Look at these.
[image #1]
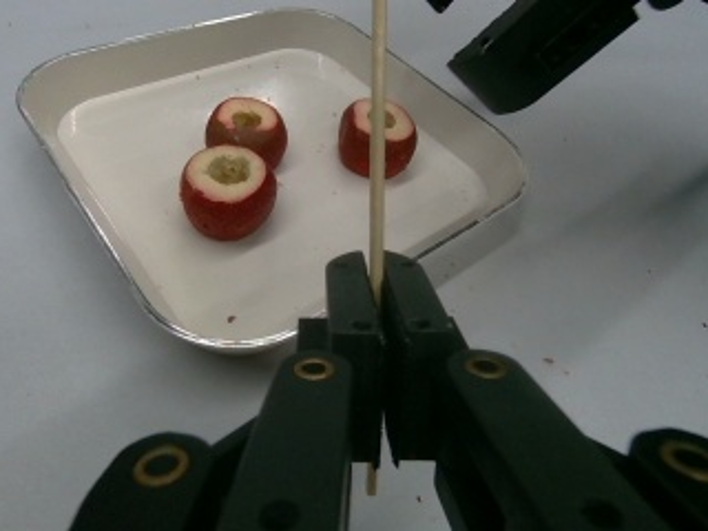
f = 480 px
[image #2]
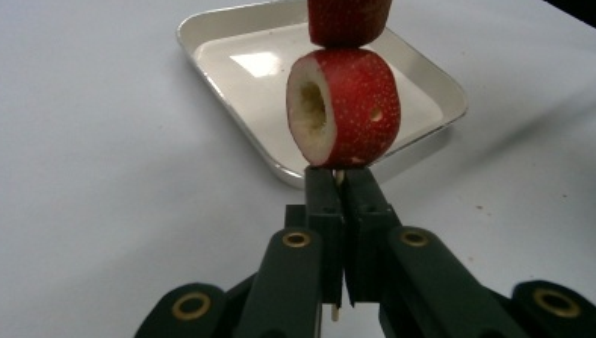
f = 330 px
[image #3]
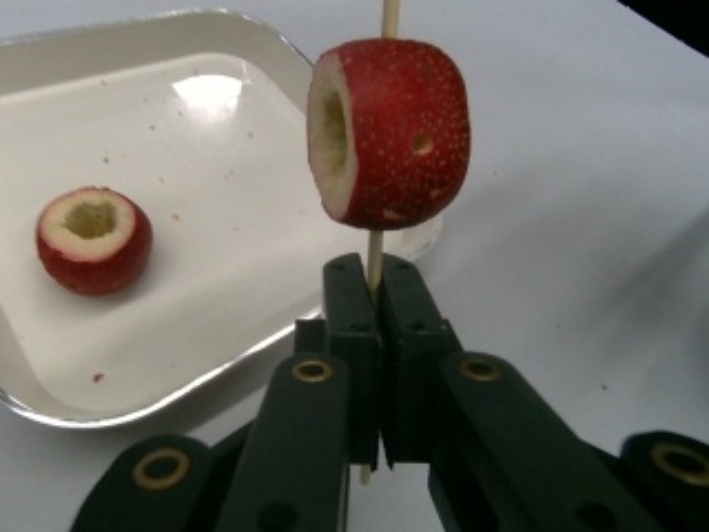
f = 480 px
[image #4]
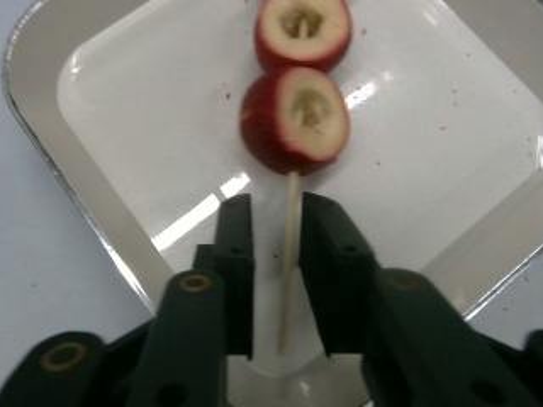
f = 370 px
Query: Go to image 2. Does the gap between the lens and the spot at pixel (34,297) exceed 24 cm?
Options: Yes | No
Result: No
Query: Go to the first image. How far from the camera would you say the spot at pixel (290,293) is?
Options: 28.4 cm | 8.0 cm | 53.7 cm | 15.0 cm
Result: 15.0 cm
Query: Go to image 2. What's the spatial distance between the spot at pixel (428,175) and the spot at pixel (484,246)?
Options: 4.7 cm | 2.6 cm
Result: 4.7 cm
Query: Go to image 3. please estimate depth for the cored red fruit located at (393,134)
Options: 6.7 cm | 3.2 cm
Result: 6.7 cm
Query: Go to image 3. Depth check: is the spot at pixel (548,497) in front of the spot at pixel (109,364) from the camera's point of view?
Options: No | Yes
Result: Yes
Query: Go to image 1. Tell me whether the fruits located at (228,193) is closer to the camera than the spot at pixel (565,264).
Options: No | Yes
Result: Yes
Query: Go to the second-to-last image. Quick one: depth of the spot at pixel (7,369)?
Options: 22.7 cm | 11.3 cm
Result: 11.3 cm
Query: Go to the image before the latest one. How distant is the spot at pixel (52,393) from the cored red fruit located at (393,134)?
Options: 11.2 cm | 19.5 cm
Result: 11.2 cm
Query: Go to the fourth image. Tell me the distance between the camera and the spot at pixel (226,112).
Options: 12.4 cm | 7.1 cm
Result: 12.4 cm
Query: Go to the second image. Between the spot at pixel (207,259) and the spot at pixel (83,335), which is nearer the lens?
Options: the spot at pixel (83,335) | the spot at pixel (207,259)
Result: the spot at pixel (83,335)
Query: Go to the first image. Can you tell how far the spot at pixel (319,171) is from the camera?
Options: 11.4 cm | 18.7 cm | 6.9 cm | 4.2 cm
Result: 18.7 cm
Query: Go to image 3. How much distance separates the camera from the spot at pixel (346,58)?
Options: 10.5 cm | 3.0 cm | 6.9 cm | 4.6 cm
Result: 6.9 cm
